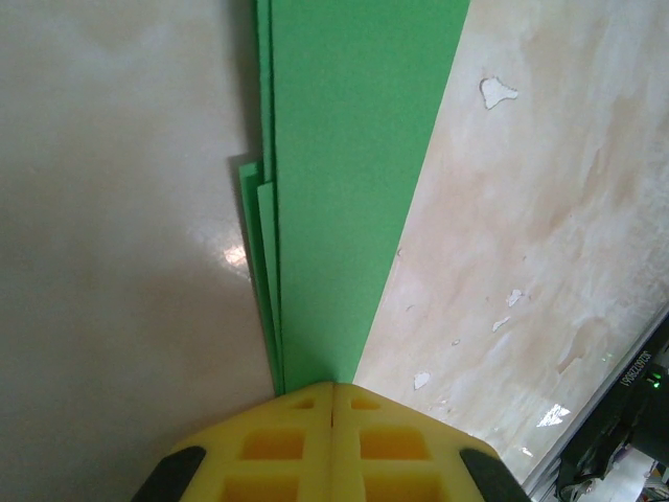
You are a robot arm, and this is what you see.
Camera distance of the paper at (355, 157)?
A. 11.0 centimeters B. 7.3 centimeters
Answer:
B. 7.3 centimeters
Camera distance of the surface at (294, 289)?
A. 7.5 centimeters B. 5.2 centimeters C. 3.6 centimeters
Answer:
A. 7.5 centimeters
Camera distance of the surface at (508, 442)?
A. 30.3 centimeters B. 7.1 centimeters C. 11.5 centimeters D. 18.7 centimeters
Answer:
D. 18.7 centimeters
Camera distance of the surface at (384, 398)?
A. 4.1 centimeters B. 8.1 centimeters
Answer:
B. 8.1 centimeters
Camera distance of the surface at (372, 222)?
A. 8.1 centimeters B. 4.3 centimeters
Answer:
A. 8.1 centimeters
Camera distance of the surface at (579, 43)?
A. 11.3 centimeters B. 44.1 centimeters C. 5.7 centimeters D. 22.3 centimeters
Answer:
A. 11.3 centimeters
